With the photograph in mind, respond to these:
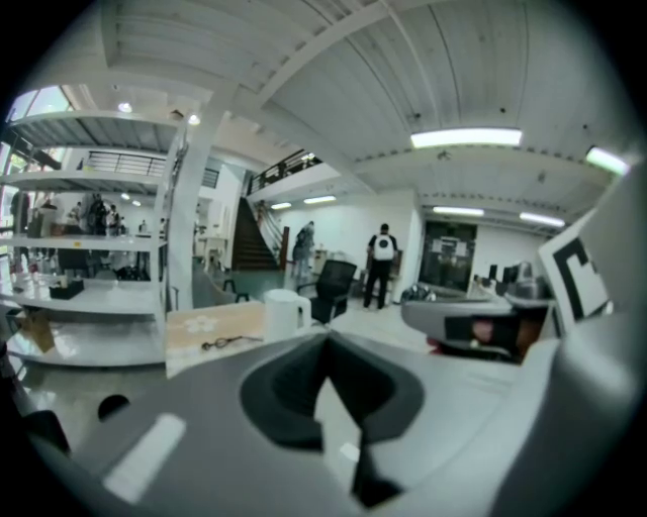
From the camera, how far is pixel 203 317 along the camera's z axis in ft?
2.29

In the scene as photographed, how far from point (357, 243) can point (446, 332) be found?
3.90 metres

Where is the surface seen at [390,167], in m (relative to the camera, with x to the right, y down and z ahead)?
(1.110, -1.568, 2.217)

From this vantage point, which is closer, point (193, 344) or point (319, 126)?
point (193, 344)

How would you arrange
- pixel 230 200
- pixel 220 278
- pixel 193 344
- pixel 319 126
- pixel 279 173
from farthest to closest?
pixel 279 173
pixel 230 200
pixel 220 278
pixel 319 126
pixel 193 344

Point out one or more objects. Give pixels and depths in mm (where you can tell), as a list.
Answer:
- cable (224, 344)
- kettle (284, 314): 570 mm

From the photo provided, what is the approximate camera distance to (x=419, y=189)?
314.8 cm

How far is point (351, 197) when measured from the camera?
13.236ft

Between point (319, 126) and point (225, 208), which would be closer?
point (319, 126)

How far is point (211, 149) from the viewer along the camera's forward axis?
4.64m

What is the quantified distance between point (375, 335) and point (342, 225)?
9.980ft

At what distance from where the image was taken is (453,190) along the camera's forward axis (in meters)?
2.69

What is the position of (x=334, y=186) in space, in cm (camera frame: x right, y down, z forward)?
(25.2, -197.7, 383.8)

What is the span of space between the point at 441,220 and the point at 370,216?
2.94 m

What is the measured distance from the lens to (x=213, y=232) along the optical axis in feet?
10.91

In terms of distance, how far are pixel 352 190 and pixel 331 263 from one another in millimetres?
2881

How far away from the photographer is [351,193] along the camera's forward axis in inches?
158.97

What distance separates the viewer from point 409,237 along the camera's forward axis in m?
3.15
